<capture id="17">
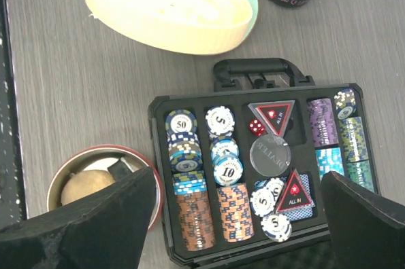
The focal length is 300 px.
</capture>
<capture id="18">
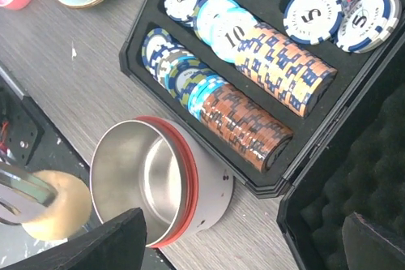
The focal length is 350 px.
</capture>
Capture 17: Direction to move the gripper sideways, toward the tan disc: left.
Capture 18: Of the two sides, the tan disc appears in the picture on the left.
